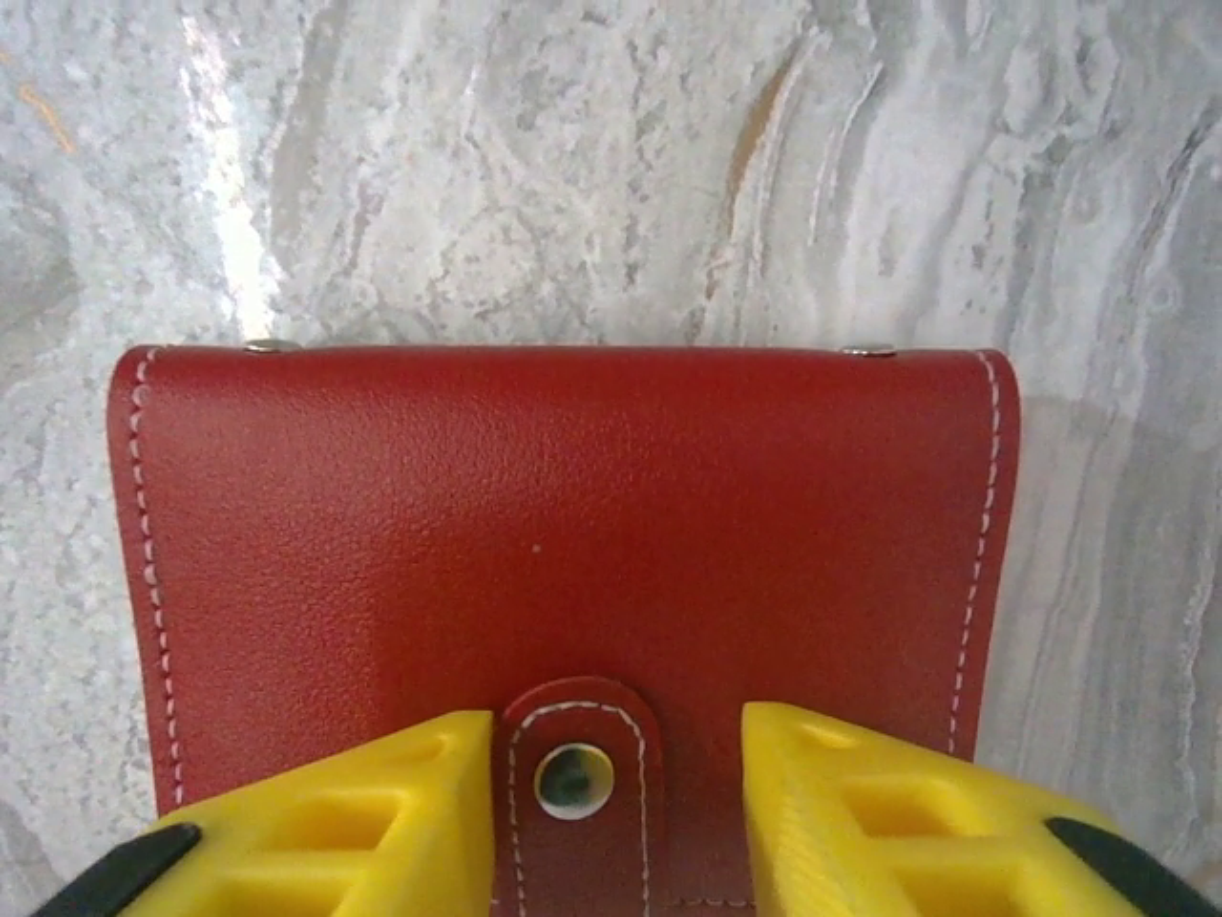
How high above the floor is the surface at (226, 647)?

About 20mm.

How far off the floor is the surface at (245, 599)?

About 21mm.

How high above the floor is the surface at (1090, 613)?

About 0mm.

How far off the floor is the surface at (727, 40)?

About 0mm.

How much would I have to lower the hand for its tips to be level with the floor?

About 16mm.

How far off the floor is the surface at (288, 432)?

About 21mm.

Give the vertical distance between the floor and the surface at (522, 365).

About 17mm.

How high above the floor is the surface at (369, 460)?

About 21mm.

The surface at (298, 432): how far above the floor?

About 21mm.

